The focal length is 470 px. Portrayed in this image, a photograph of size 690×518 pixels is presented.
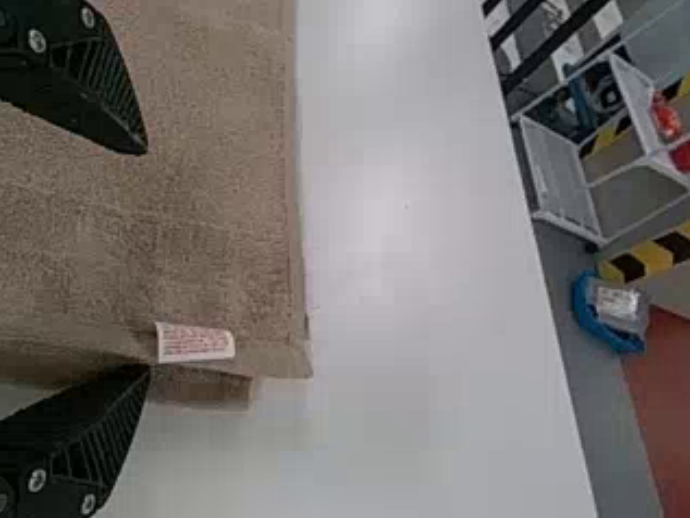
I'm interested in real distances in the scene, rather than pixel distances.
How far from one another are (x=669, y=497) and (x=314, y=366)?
78.01 inches

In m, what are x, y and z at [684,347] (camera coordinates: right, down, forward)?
(1.529, 0.397, 2.166)

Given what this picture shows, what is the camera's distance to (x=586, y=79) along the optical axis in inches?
94.83

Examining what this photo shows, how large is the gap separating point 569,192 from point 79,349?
7.090ft

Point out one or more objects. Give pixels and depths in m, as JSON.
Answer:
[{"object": "towel", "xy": [133, 205], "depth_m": 0.201}, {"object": "small white label", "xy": [194, 342], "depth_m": 0.170}]

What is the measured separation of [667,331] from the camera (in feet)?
7.041

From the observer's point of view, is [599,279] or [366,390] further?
[599,279]

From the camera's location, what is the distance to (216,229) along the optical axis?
0.708 feet

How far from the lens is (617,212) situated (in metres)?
2.014

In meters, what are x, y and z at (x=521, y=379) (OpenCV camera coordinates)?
(0.111, 0.076, 0.302)

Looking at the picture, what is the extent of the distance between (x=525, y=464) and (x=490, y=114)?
0.296m

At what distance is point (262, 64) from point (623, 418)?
1890 mm

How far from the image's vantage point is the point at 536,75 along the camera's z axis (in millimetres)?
2546

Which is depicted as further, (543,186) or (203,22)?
(543,186)

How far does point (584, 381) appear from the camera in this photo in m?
1.668

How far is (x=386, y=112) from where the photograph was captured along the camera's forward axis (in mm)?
352

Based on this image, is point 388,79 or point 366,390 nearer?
point 366,390

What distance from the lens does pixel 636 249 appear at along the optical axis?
190.3cm
